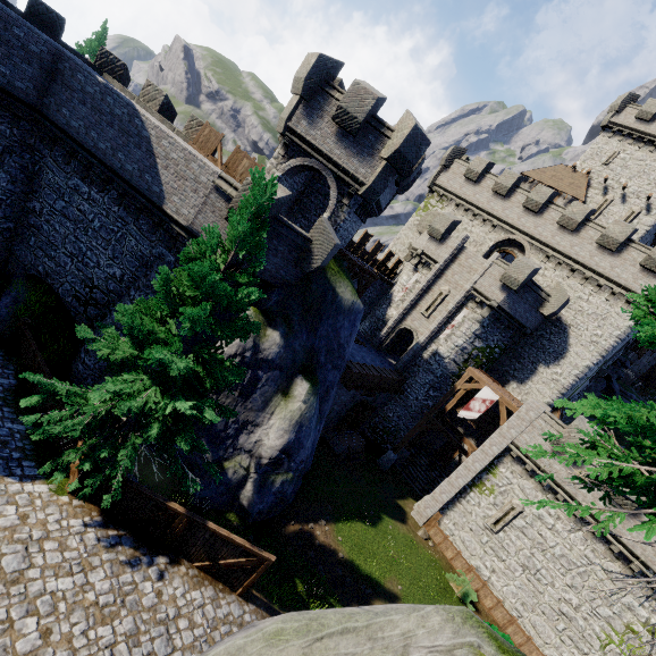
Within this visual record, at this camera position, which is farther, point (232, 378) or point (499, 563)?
point (499, 563)

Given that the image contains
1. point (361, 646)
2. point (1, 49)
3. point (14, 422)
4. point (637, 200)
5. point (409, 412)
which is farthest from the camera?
point (637, 200)

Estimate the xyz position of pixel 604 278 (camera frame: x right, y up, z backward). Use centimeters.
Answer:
(1929, 344, -2608)

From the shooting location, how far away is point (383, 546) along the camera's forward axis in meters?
19.7

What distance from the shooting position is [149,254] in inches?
619

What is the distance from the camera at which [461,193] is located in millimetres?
32885

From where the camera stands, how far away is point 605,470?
495cm

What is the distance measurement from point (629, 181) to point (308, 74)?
121 feet

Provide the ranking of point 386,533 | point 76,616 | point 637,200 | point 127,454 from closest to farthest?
1. point 76,616
2. point 127,454
3. point 386,533
4. point 637,200

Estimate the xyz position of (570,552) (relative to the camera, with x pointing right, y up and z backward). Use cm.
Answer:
(1308, -1214, -1983)

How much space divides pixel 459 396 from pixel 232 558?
20.9m

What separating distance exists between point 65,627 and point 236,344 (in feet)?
31.1

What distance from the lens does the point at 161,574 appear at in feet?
32.6

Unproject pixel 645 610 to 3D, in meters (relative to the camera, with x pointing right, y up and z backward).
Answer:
(15.41, -13.75, -17.90)

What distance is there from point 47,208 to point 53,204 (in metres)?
0.42

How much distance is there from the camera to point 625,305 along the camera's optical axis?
25305 mm

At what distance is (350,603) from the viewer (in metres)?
15.5

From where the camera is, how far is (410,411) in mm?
28787

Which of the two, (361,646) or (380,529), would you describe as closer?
(361,646)

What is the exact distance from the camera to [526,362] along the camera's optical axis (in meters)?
28.0

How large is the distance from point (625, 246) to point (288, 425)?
26.1m

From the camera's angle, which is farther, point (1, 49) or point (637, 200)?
point (637, 200)

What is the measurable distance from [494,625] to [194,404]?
69.9 feet
